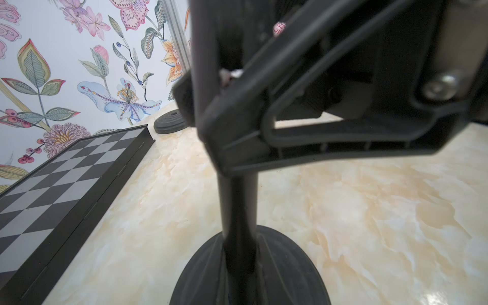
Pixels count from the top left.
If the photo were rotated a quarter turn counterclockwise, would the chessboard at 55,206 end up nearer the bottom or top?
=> bottom
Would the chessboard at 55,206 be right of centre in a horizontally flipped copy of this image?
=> yes
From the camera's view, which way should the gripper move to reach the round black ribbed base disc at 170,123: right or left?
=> left
